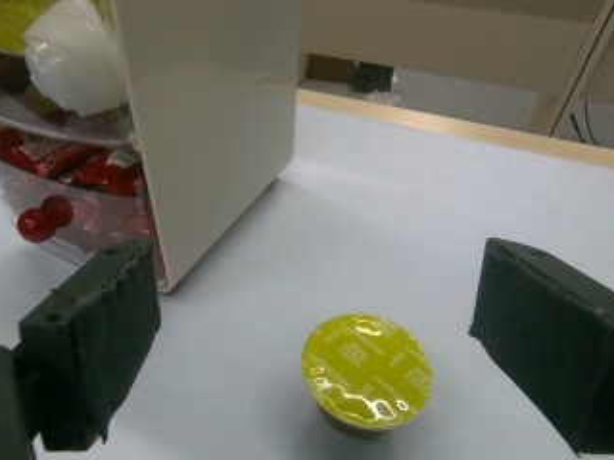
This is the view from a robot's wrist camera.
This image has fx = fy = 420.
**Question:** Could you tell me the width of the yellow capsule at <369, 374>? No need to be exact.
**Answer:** About 0.05 m.

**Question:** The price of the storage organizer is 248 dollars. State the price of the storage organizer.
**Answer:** 248 dollars

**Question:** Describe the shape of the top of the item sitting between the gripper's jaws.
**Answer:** Its top is a flat, round disc.

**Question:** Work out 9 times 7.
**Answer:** 63

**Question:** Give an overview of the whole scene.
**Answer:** A small round container with a shiny yellow-green lid sits on a white surface between two dark gripper jaws. To the left is a white-sided organizer with clear curved compartments, holding red-wrapped items in the lower one. Beige panels and the table's wooden edge are visible in the background.

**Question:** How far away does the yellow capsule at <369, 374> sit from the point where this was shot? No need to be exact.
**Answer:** About 0.17 m.

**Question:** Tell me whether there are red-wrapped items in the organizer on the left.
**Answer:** Yes, there are.

